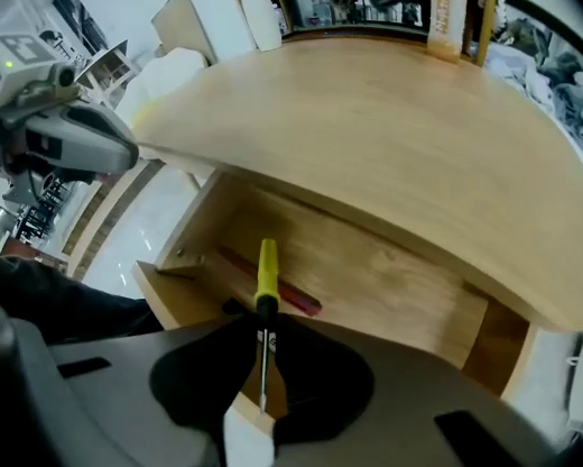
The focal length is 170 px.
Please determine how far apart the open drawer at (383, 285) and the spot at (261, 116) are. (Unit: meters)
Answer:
0.208 m
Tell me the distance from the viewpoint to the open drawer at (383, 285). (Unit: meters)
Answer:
0.166 m
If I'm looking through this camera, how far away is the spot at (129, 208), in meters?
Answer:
0.901 m
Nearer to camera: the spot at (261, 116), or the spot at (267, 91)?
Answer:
the spot at (261, 116)
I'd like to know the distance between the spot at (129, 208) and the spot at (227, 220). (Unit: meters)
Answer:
1.289 m
